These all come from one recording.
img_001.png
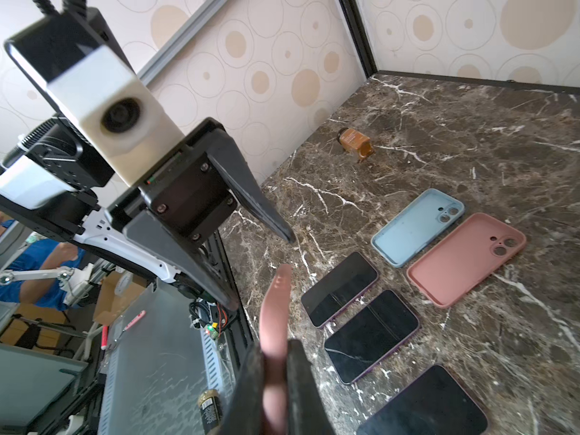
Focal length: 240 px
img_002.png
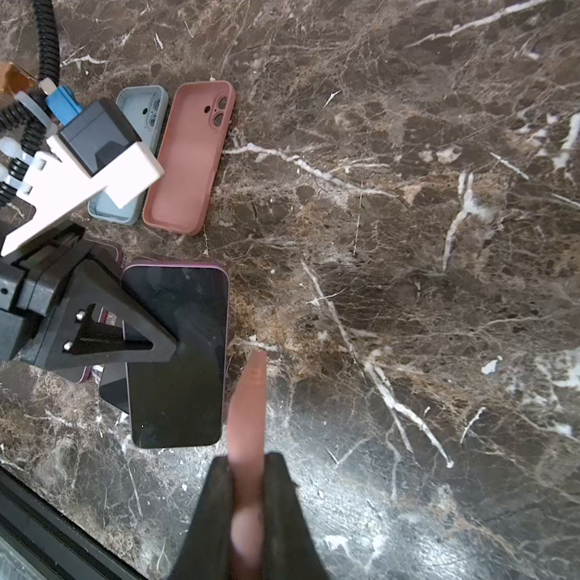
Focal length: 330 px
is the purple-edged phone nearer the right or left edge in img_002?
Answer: Left.
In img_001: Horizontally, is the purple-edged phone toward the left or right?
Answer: Right.
